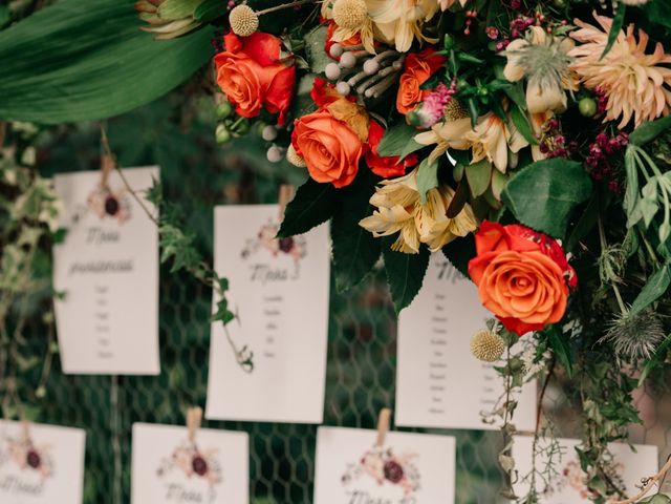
Out of the cream paper card at (271, 318) and the green leaf at (352, 234), the one further from the camera is the cream paper card.
The actual distance between the cream paper card at (271, 318) and the hanging card at (106, 275) is close to 8 inches.
The direct distance between the green leaf at (352, 234) and the large orange rose at (520, 276) works out to 7 inches.
The distance between the camera and the large orange rose at (520, 276) comes out to 35 inches.
Pixel (234, 278) and pixel (473, 320) are 9 inches apart.
